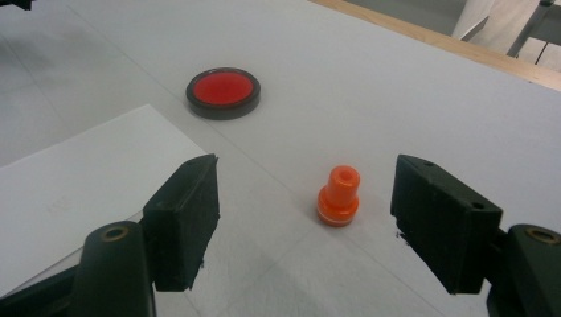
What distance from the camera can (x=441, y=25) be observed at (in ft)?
4.730

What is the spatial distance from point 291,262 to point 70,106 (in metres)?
0.249

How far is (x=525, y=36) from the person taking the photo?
4.447 ft

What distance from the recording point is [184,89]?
28.8 cm

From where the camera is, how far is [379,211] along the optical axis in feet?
0.640

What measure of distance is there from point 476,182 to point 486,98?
0.126 metres

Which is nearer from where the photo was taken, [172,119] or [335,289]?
[335,289]

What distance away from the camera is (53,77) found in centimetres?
29.9

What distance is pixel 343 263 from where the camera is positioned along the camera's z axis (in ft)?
0.557

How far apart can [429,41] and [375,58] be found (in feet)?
0.466

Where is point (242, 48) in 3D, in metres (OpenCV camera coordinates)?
(-0.045, -0.134, 0.351)

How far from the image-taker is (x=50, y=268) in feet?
0.534

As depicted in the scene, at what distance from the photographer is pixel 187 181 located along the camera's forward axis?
80 millimetres

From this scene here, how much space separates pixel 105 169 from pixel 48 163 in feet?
0.149

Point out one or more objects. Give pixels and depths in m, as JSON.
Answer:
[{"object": "small orange stamp", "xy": [339, 196], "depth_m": 0.170}, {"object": "black case", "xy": [222, 91], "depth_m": 0.265}]

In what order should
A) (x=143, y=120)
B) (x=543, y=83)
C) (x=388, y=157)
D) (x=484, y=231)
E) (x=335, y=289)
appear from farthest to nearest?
(x=543, y=83)
(x=143, y=120)
(x=388, y=157)
(x=335, y=289)
(x=484, y=231)

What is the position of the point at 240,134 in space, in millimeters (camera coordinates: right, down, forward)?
(-34, -20, 245)
